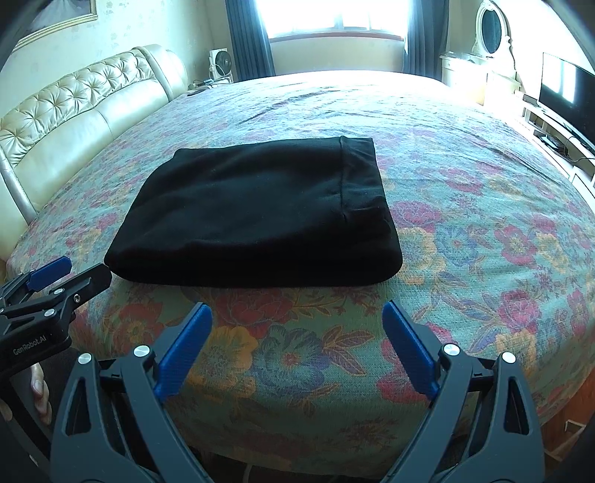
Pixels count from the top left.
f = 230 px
Q1. Please report the distance between the lens and the bed at pixel (483, 230). (in inches) Number only.
A1. 8.5

Q2. Next: the spot at (208, 323) or the spot at (485, 289), which is closer to the camera?
A2. spot at (208, 323)

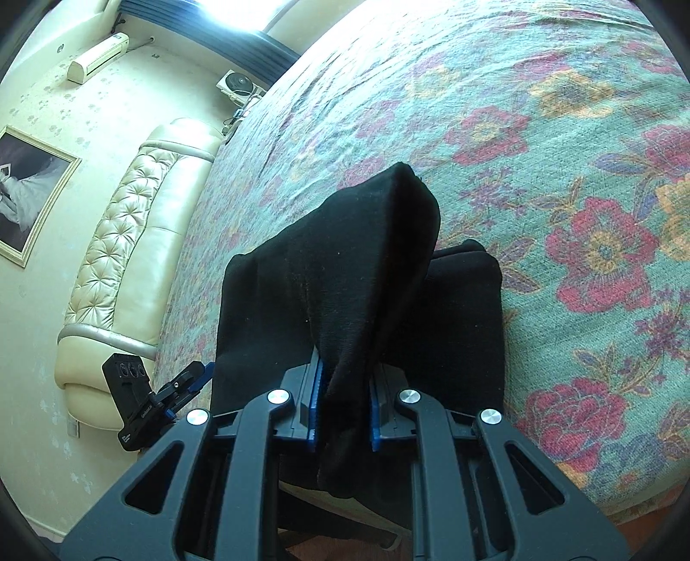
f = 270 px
Q3. Please report the distance between the lens and the pants at pixel (358, 268). (in inches) Number only.
A3. 4.0

Q4. Next: the spot at (145, 192) or the cream tufted headboard at pixel (125, 258), which is closer to the camera?
A4. cream tufted headboard at pixel (125, 258)

